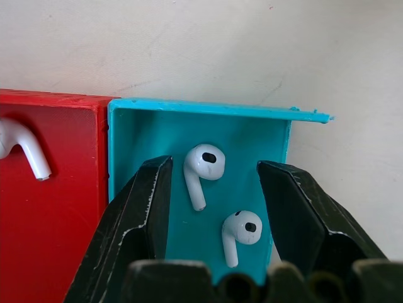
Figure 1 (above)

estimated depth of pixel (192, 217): 0.113 meters
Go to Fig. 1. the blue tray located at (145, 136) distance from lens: 0.106 meters
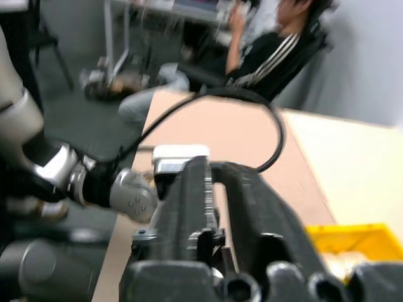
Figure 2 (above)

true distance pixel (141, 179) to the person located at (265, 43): 0.978 meters
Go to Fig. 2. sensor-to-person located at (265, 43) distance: 1.073 meters
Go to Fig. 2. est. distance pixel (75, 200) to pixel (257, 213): 0.301 meters
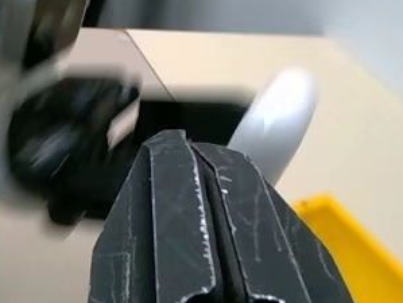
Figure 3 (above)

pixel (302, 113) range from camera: 0.171 meters
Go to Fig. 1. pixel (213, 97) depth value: 0.107 meters
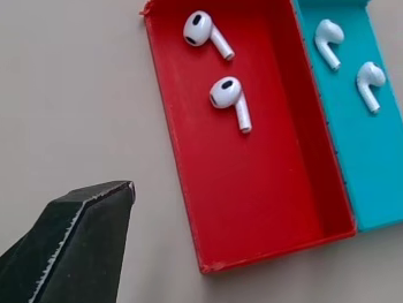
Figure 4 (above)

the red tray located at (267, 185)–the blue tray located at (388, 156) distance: 0.080 meters
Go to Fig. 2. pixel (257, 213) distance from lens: 0.066 meters
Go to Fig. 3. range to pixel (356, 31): 0.926 meters
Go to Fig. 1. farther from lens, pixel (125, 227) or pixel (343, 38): pixel (343, 38)
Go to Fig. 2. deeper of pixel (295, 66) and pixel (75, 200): pixel (295, 66)
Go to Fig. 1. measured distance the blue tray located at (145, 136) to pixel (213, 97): 0.034 meters
